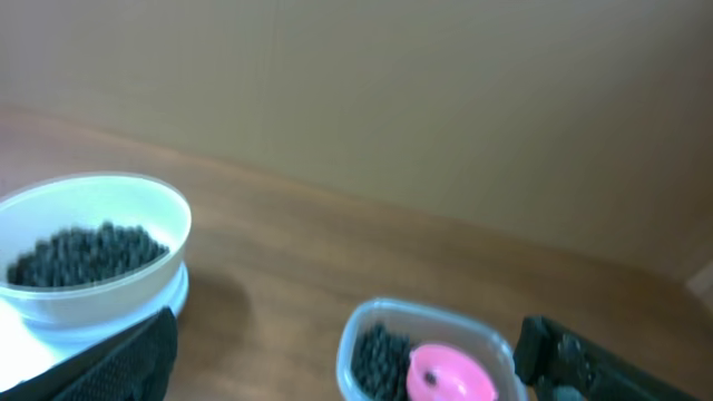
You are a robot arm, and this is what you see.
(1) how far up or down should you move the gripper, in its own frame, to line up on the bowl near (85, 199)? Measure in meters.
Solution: 0.087 m down
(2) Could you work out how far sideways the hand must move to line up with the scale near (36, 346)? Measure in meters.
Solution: 0.270 m to the left
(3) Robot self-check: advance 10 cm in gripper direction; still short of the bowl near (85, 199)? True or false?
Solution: True
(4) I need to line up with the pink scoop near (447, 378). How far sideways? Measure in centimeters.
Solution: 8.9 cm to the right
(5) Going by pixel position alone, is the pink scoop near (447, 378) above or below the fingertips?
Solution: Below
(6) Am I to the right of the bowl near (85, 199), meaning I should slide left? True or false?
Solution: True
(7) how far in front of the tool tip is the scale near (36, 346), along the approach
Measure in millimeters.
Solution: Approx. 151 mm
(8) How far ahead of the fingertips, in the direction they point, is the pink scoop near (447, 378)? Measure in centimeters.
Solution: Approx. 16.9 cm
